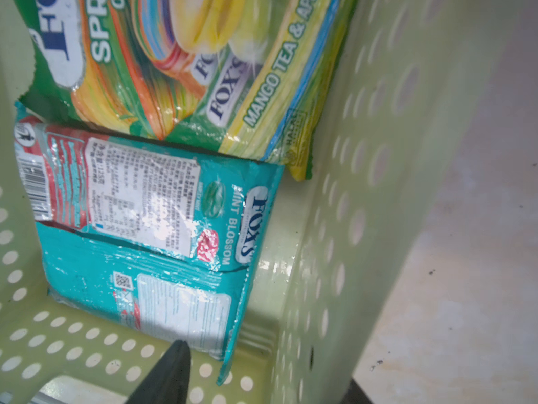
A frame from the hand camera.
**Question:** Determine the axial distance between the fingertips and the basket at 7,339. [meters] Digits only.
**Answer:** 0.039

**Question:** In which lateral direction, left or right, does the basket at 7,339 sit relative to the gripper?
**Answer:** left

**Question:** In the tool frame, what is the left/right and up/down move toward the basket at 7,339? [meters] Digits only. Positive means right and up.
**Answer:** (-0.166, -0.053)

